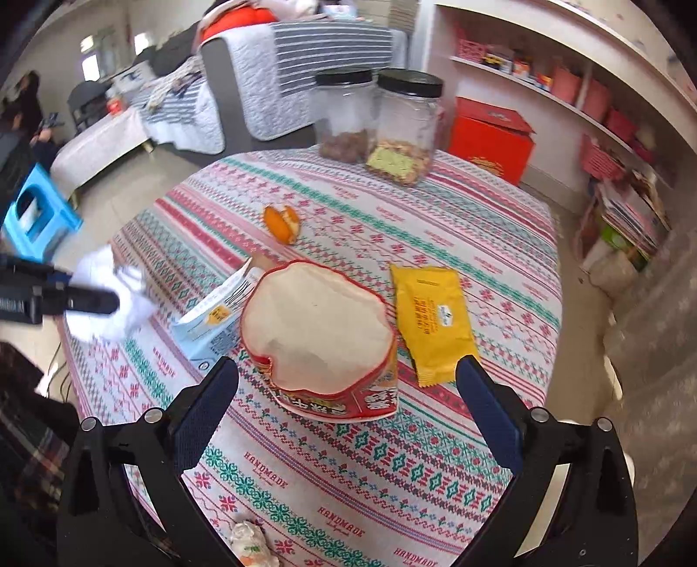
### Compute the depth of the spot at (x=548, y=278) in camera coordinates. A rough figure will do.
28 cm

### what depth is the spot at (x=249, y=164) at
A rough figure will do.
41 cm

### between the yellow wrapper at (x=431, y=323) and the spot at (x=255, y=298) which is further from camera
The yellow wrapper at (x=431, y=323)

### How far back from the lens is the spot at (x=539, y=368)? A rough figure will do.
21 cm

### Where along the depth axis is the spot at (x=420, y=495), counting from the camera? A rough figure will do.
15 cm

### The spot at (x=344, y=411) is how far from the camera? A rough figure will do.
17 cm

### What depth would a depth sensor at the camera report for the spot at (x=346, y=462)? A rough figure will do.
17 cm

